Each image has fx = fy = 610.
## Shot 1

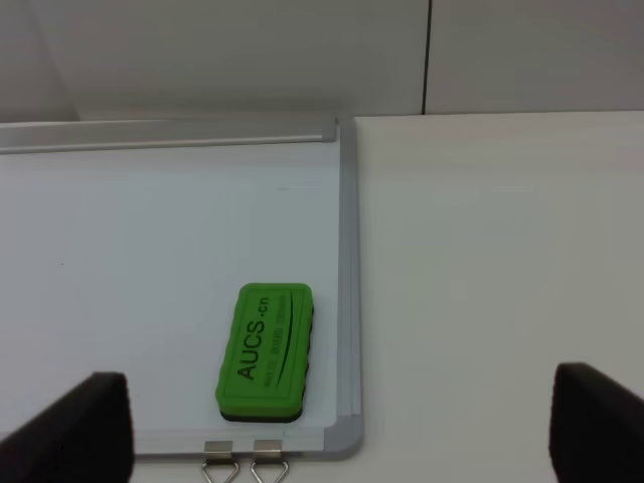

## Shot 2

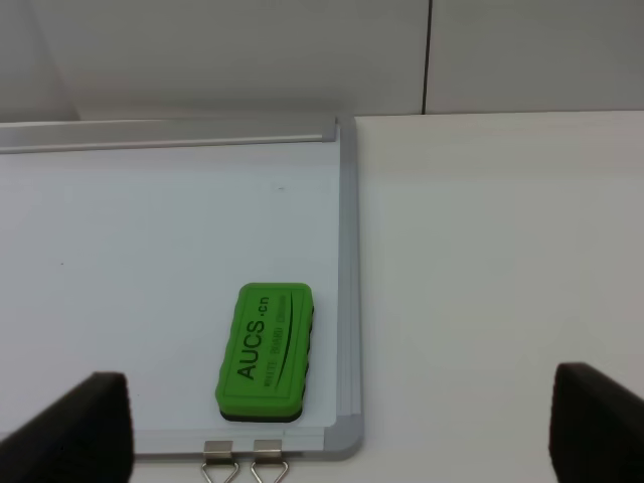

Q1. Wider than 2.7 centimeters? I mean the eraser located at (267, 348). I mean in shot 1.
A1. yes

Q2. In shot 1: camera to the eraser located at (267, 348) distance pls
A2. 42.4 centimeters

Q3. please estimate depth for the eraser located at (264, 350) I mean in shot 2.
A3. 42.3 centimeters

